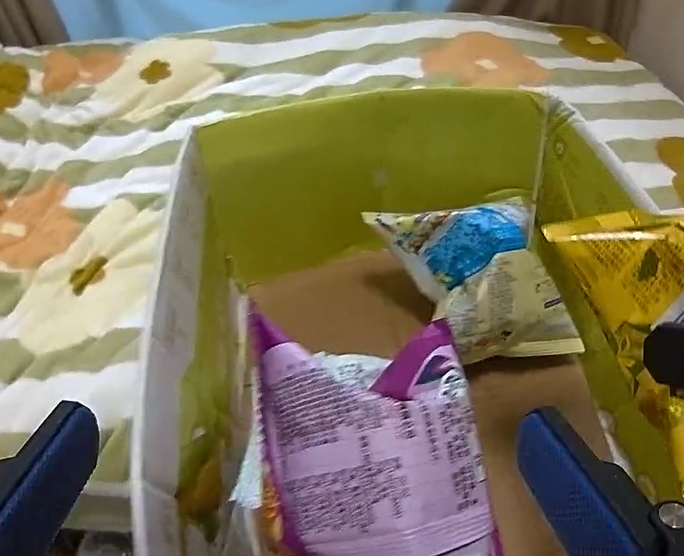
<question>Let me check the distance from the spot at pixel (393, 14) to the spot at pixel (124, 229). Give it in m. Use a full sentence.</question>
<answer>A straight line from the spot at pixel (393, 14) to the spot at pixel (124, 229) would be 0.909 m long.</answer>
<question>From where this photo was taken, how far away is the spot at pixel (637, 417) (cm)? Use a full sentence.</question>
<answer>The distance between the lens and the spot at pixel (637, 417) is 24.9 cm.</answer>
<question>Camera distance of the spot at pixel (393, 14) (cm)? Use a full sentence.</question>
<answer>The range from the camera to the spot at pixel (393, 14) is 117.5 cm.</answer>
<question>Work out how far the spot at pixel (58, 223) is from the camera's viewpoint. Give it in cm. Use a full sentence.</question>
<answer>The z-distance from the camera to the spot at pixel (58, 223) is 72.0 cm.</answer>
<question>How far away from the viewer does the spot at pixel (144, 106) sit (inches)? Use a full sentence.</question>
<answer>Along the camera's viewing axis, the spot at pixel (144, 106) is 36.8 in out.</answer>
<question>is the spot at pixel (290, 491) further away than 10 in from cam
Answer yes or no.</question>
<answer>no</answer>
